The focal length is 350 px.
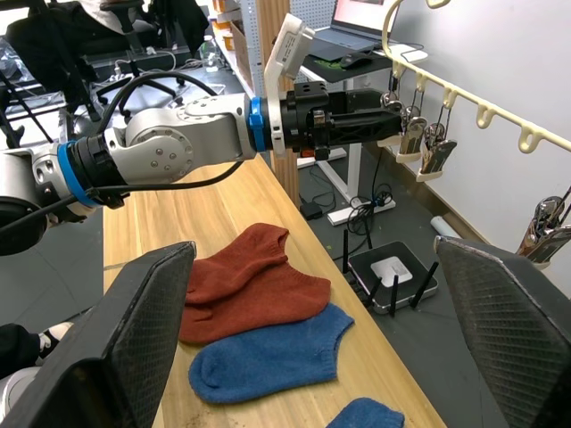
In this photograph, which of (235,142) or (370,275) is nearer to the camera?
(235,142)

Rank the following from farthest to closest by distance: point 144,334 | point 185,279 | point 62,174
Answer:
point 62,174
point 185,279
point 144,334

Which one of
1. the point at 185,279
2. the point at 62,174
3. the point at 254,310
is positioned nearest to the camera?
the point at 185,279

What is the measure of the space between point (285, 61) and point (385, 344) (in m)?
0.306

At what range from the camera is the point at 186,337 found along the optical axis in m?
0.389

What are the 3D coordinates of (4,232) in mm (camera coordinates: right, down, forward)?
(-203, 14, 247)

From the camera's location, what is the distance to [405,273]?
1.187 meters

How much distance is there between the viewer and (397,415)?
1.043 ft

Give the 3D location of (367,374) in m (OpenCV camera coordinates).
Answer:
(0.084, 0.168, 0.359)

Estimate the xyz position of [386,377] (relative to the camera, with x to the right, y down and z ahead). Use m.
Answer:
(0.103, 0.170, 0.355)

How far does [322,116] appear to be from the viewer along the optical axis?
0.297 metres

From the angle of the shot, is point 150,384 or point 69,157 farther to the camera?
point 69,157

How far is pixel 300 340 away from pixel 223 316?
3.68 inches

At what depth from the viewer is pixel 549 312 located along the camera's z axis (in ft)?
0.205

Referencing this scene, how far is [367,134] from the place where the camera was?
1.024 ft

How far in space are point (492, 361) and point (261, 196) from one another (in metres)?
0.534

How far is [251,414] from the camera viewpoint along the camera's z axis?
1.109 ft

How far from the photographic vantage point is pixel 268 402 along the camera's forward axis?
34.5 cm

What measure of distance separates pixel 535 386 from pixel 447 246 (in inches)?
1.67

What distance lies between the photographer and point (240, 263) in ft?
1.500

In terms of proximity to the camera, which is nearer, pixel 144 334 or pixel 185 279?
pixel 144 334

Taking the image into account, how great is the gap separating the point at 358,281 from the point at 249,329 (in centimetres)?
83.6
